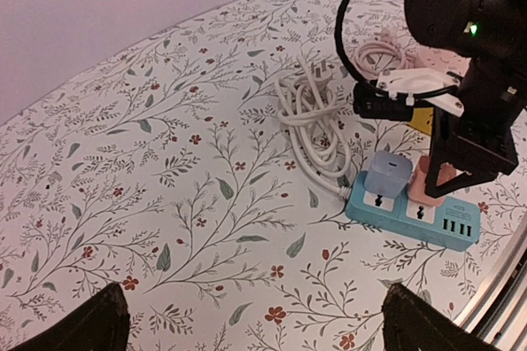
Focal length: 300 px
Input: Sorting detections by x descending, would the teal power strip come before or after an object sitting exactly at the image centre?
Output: before
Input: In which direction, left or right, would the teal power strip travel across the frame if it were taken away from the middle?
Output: right
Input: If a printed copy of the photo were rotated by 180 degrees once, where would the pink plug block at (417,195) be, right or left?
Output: left
